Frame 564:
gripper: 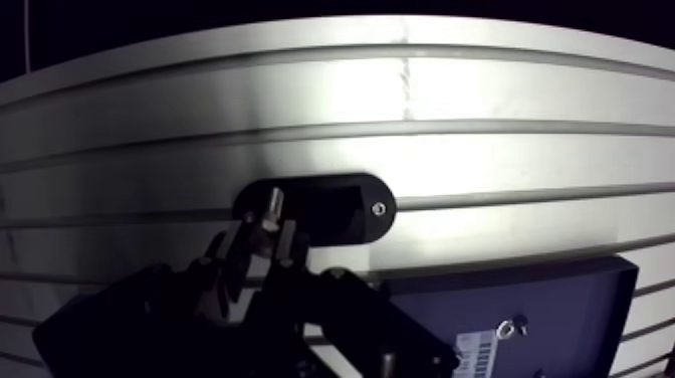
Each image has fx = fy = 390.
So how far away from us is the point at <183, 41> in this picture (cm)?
22.6 centimeters
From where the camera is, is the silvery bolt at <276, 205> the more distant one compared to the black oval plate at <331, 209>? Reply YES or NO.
NO
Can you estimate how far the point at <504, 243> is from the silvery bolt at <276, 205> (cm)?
16.7 centimeters
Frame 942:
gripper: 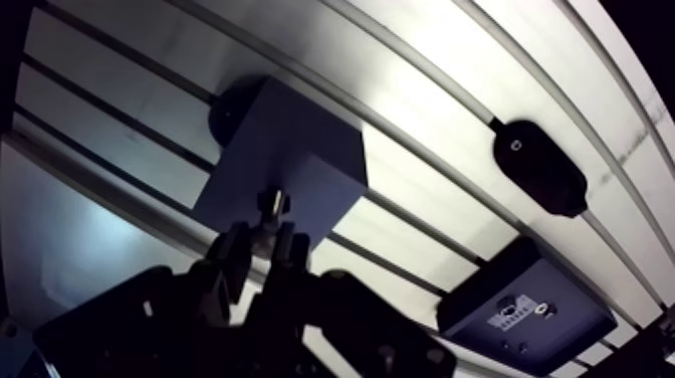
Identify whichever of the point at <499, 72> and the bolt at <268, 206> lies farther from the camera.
the point at <499, 72>
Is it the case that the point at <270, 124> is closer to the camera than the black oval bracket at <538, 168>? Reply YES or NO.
YES
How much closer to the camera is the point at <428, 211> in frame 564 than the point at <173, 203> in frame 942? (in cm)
5.2 centimeters
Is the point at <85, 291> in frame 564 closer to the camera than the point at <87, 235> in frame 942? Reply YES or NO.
YES
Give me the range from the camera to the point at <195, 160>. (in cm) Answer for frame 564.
24.4 centimeters
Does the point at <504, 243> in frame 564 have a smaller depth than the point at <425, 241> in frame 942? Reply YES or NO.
YES
